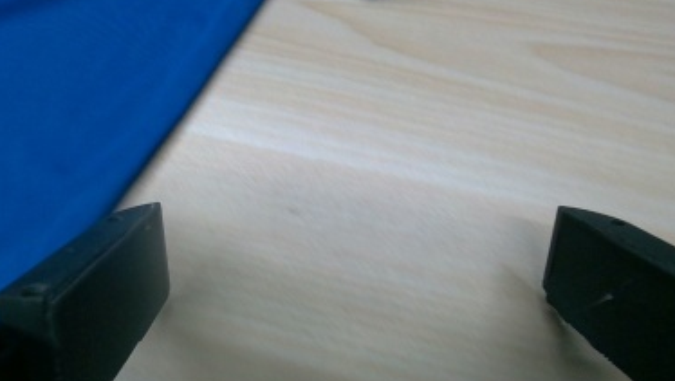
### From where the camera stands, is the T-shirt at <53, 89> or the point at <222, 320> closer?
The point at <222, 320>

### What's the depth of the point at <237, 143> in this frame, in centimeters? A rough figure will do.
12 cm

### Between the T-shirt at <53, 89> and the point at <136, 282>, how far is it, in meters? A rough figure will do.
0.10 m

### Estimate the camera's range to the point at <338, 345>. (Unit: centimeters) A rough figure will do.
10 cm

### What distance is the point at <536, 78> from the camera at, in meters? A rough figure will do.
0.14 m

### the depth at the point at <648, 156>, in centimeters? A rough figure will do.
13 cm

